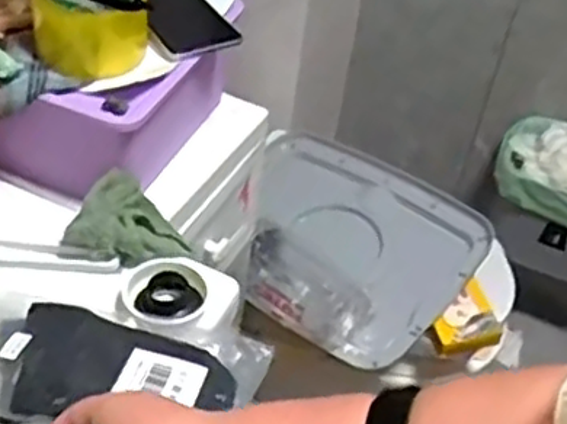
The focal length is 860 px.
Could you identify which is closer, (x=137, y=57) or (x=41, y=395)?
(x=41, y=395)

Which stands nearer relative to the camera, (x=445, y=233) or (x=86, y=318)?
(x=86, y=318)

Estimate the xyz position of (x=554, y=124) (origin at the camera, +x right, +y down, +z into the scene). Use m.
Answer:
(0.507, -0.165, 1.648)

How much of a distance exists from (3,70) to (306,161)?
2.231 feet

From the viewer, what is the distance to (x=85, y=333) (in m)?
0.632

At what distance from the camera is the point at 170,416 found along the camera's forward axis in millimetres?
456

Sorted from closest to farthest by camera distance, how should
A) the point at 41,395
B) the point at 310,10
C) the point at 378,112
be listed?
the point at 41,395
the point at 310,10
the point at 378,112

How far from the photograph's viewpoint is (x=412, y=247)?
3.820ft

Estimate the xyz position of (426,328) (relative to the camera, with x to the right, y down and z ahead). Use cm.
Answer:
(18.1, 14.8, 110.5)

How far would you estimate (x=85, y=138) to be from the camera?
2.373 ft

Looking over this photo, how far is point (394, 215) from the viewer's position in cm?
119.8

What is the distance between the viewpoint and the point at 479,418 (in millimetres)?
358

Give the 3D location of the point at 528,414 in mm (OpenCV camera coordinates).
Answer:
(97, 80, 347)

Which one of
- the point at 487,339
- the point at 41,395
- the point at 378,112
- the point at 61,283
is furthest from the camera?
the point at 378,112

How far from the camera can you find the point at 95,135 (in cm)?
71.7

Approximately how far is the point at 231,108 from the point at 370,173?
37.4 cm

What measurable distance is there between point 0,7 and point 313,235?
0.587 meters

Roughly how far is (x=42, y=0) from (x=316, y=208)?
2.016 ft

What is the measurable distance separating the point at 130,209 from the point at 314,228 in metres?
0.529

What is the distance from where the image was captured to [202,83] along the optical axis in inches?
32.44

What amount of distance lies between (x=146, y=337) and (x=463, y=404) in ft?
1.030

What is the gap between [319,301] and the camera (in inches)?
43.37

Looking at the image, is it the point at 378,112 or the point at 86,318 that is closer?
the point at 86,318
